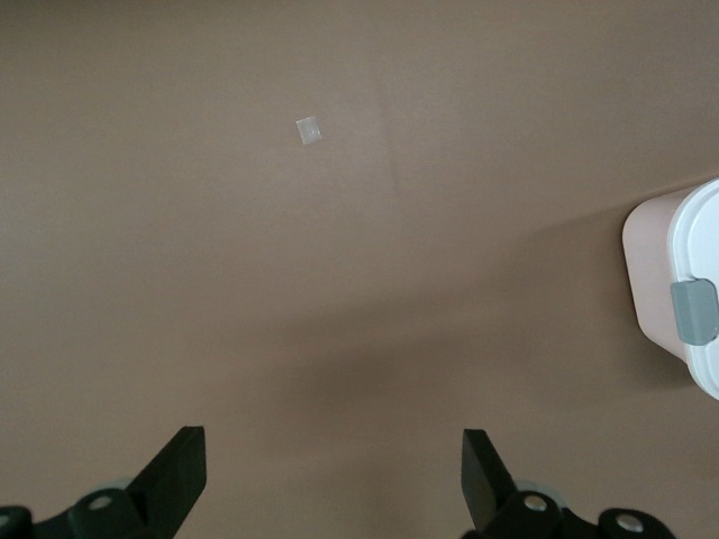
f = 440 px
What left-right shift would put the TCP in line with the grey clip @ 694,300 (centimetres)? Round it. right 33 centimetres
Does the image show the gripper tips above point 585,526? yes
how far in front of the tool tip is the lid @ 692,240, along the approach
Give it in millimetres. around 258 millimetres
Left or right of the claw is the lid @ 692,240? right
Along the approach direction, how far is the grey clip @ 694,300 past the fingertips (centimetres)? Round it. around 25 centimetres
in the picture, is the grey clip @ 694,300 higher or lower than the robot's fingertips higher
